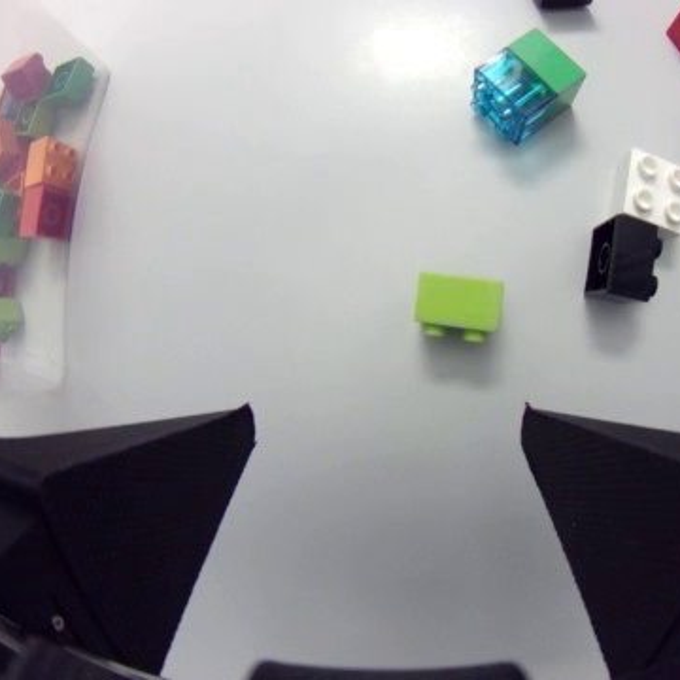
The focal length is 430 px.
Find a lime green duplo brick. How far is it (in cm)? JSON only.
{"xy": [456, 299], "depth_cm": 15.5}
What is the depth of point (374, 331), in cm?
19.2
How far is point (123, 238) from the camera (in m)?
0.21
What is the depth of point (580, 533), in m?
0.07
